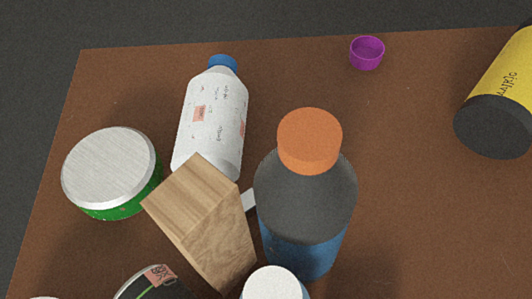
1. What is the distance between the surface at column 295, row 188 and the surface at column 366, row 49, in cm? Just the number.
29.9
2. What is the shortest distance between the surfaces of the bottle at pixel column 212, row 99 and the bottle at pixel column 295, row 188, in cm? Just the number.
4.7
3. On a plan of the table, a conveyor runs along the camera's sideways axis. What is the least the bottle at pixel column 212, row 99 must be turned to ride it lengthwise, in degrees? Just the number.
86
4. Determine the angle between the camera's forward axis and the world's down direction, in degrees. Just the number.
31
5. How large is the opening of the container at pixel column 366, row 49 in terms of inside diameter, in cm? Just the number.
3.4
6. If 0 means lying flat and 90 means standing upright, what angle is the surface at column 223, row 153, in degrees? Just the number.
38
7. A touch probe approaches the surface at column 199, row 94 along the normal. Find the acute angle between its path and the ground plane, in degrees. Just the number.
72
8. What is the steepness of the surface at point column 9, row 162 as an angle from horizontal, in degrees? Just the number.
0
